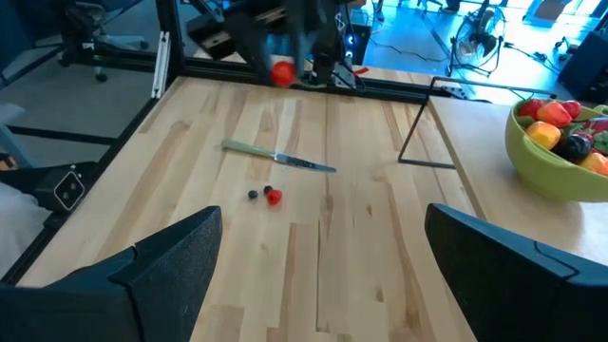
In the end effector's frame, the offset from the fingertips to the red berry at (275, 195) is 5.3 cm left, 15.7 cm down and 35.4 cm forward.
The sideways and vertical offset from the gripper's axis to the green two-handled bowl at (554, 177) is 23.9 cm right and 5.8 cm down.
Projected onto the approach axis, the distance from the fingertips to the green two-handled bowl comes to 18.6 cm.
